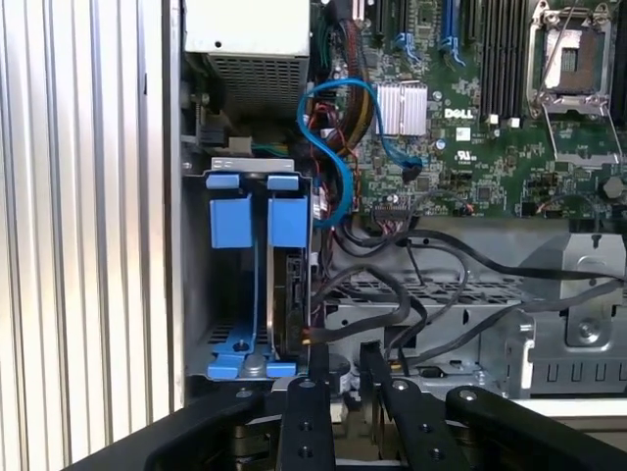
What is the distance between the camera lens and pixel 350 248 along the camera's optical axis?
0.36m

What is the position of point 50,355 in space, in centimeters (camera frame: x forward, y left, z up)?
(35.2, 24.1, -10.5)

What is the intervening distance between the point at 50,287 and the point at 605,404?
429mm

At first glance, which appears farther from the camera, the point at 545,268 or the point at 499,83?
the point at 499,83

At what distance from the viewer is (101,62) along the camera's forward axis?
337 mm

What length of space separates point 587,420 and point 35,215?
441 mm

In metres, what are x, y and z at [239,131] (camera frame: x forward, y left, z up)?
(0.313, 0.059, 0.088)

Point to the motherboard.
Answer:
(490, 129)

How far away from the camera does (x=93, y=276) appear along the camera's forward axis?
35.0 centimetres

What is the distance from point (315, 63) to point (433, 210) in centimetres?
16.3

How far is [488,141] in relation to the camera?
352 mm

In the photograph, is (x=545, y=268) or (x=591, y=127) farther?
(x=591, y=127)

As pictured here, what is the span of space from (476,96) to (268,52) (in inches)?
9.04

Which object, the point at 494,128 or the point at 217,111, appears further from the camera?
the point at 494,128

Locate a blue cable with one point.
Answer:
[345, 179]

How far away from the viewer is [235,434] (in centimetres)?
10.4

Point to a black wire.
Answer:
(323, 337)

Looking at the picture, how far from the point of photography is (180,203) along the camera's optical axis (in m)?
0.20

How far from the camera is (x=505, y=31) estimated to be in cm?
34.2

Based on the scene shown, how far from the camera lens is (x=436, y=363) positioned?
283 mm
